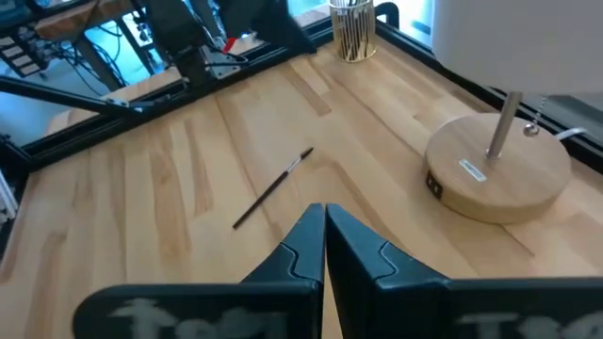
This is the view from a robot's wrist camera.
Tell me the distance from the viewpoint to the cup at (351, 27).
21.2 inches.
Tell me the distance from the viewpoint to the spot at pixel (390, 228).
13.5 inches.
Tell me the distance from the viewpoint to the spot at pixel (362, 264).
2.6 inches.
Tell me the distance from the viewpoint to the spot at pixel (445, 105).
17.7 inches.
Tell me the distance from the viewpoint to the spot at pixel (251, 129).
20.2 inches.
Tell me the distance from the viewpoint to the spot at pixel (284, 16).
13.1 inches.
